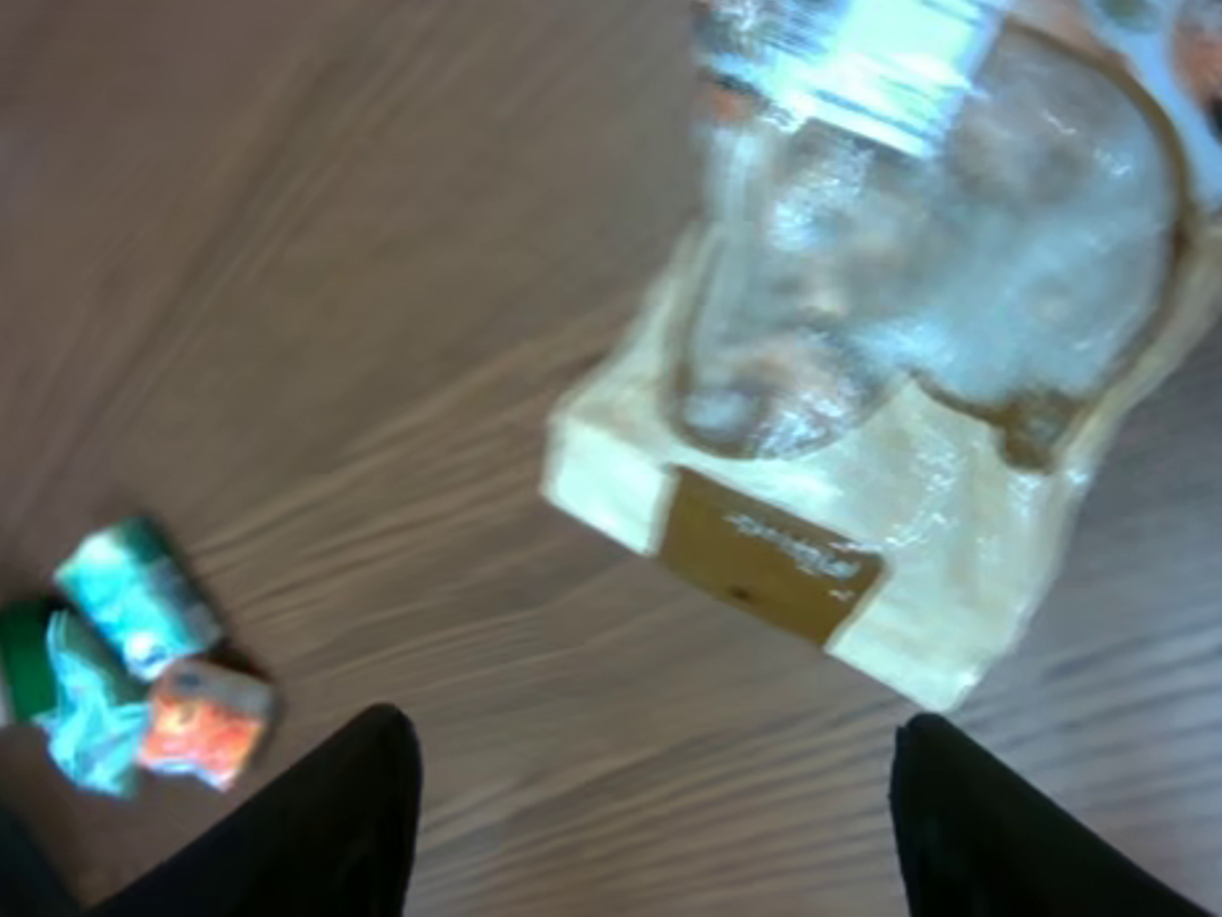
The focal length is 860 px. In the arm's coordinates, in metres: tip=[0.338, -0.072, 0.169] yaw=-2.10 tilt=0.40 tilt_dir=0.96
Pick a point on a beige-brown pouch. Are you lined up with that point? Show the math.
Beige-brown pouch: at (836, 430)
Where the gripper would land: (895, 360)
Error right in the picture ≈ -0.014 m
Error up in the picture ≈ -0.022 m
Picture right, in the arm's axes = (cos(yaw), sin(yaw)) = (cos(-2.10), sin(-2.10)) = (-0.505, -0.863)
Picture up, in the arm's axes = (-sin(yaw), cos(yaw)) = (0.863, -0.505)
Move = error right × picture right + error up × picture up = -0.014 × (-0.505, -0.863) + (-0.022) × (0.863, -0.505) = (-0.012, 0.023) m
Target = tip + move = (0.338, -0.072) + (-0.012, 0.023) = (0.326, -0.049) m
Length of the move = √((-0.012)² + 0.023²) = 0.026 m
Lined up (within 0.02 m)? 0.026 ≥ 0.02, so no
